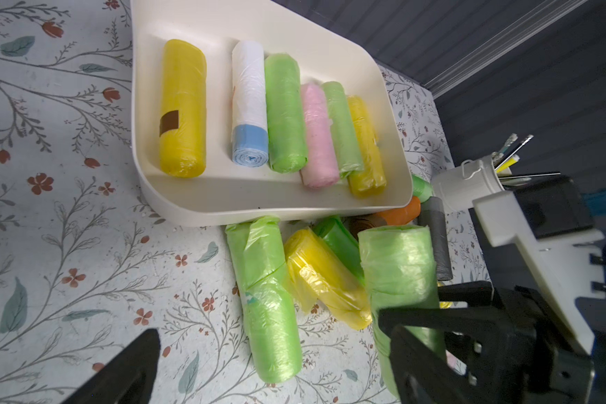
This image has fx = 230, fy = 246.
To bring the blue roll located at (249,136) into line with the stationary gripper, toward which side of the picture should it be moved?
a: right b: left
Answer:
a
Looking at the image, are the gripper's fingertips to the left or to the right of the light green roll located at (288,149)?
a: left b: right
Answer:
a
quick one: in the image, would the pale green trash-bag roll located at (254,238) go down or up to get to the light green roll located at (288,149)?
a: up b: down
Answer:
a
